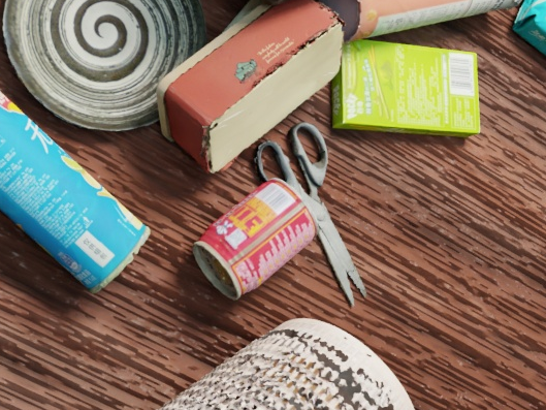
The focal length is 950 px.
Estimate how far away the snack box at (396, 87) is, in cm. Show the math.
Edges: (332, 83), (478, 92)
True size ~ 14.5 cm
Size in the image = sqrt((478 - 332)**2 + (92 - 83)**2) = 146 px
Depth = focal length * true size / size in the image = 950 * 14.5 / 146 = 94.3 cm
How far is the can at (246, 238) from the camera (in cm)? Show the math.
Edges: (206, 278), (301, 198)
True size ~ 10.7 cm
Size in the image = sqrt((301 - 206)**2 + (278 - 198)**2) = 124 px
Depth = focal length * true size / size in the image = 950 * 10.7 / 124 = 82.0 cm
